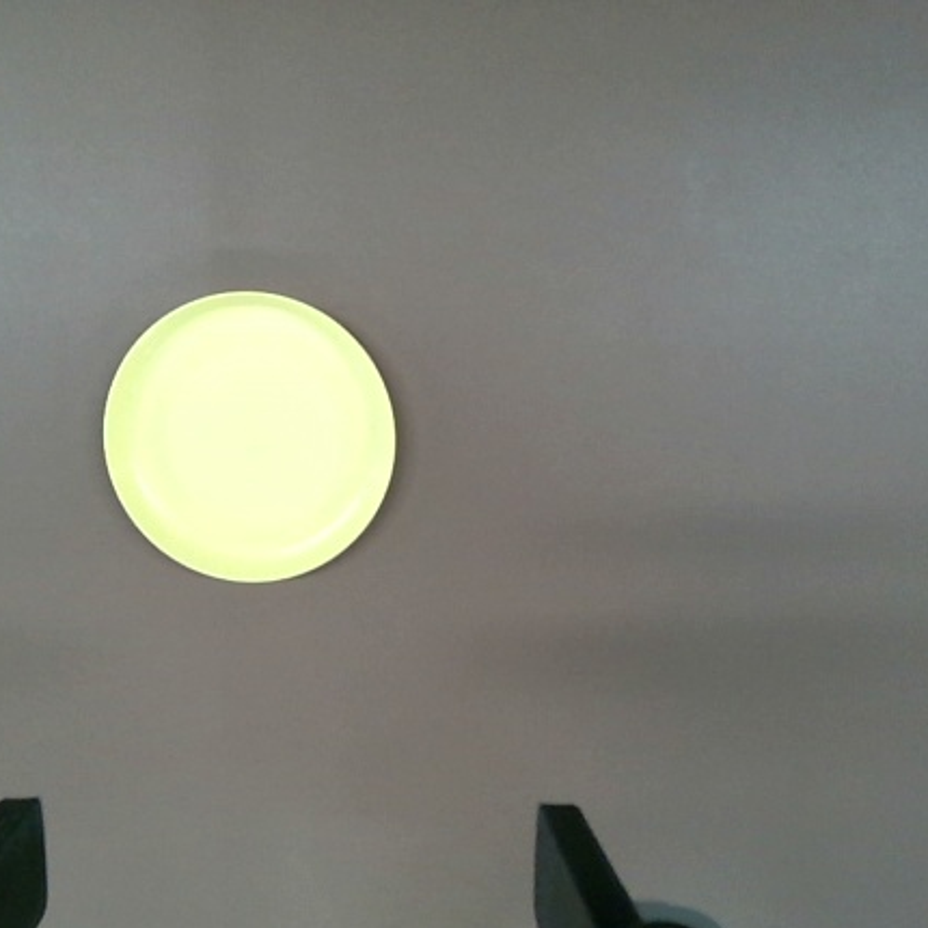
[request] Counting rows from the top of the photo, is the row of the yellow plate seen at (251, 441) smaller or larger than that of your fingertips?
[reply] smaller
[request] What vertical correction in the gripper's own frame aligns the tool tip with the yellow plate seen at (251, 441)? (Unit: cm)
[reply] 6.7 centimeters up
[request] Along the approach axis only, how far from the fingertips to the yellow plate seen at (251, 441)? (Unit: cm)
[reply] around 38.8 centimeters
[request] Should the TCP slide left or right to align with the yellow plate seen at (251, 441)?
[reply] left
